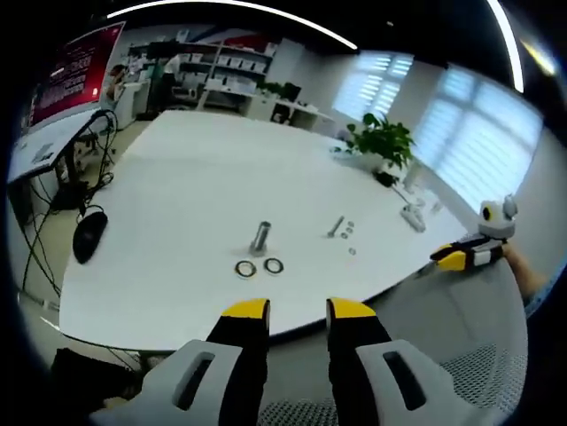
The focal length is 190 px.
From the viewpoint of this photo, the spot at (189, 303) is 0.7ft away.
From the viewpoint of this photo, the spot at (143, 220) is 0.9ft away.
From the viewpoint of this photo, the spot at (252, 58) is 13.8ft away.
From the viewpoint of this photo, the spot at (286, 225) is 1.4ft away.
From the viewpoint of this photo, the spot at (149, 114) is 8.7ft away.
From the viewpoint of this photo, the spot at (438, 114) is 6.7ft away.
